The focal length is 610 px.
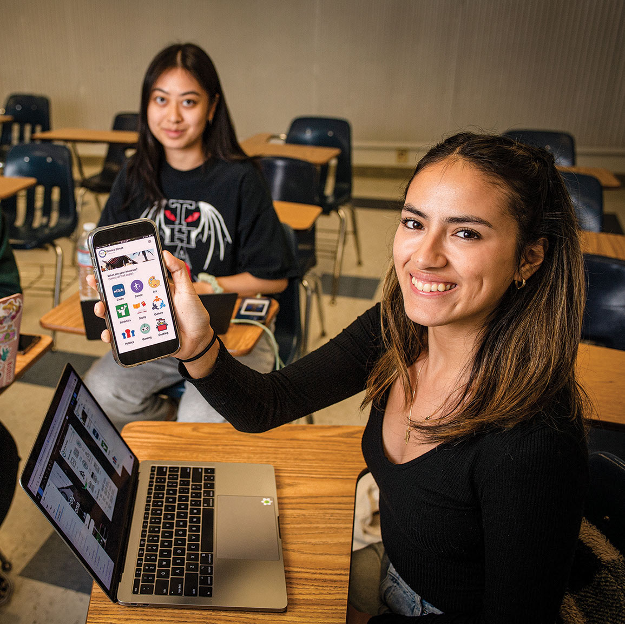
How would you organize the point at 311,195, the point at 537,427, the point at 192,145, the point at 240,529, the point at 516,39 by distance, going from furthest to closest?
the point at 516,39
the point at 311,195
the point at 192,145
the point at 240,529
the point at 537,427

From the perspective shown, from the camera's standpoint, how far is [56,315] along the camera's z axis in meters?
1.76

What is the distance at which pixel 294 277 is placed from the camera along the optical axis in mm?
2053

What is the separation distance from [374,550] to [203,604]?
42 cm

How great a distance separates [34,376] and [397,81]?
4966 millimetres

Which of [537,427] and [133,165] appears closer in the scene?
[537,427]

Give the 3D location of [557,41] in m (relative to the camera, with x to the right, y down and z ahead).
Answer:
(2.39, -2.63, 5.96)

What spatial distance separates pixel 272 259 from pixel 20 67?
246 inches

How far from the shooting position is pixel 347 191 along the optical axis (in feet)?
13.3

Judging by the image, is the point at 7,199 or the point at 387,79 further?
the point at 387,79

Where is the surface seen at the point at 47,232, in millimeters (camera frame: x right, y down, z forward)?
(-1416, -426, 3277)

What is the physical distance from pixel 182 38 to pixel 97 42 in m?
0.95

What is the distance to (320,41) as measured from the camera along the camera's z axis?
630 centimetres

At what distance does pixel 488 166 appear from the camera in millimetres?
892

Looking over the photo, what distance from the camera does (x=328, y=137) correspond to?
13.9ft

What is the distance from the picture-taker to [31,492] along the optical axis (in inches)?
28.8

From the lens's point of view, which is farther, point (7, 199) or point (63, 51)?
point (63, 51)

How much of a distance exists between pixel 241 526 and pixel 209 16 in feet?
21.1

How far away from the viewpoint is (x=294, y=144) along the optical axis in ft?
14.2

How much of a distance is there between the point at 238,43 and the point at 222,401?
243 inches

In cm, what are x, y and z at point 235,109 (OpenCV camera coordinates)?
(-84, -221, 669)

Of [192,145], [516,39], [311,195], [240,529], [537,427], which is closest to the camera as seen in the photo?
[537,427]

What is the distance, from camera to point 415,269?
925mm
